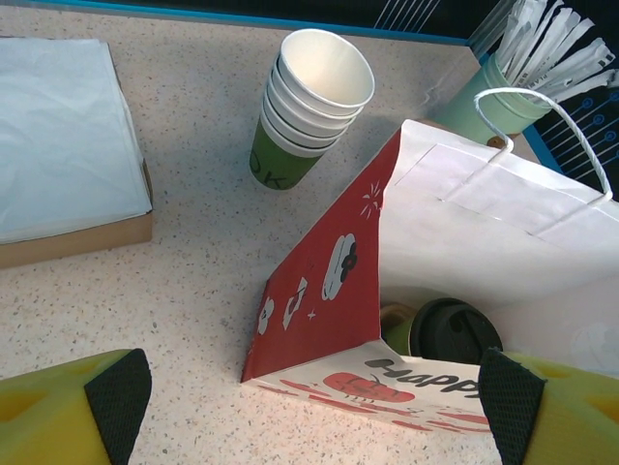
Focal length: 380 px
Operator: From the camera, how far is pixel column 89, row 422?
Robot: 7.0 centimetres.
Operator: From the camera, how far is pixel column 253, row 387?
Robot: 35.2 centimetres.
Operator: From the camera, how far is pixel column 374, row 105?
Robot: 59.7 centimetres.
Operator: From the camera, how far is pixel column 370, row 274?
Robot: 15.6 centimetres.
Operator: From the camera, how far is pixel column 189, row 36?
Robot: 51.5 centimetres.
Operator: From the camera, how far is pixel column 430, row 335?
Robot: 30.6 centimetres.
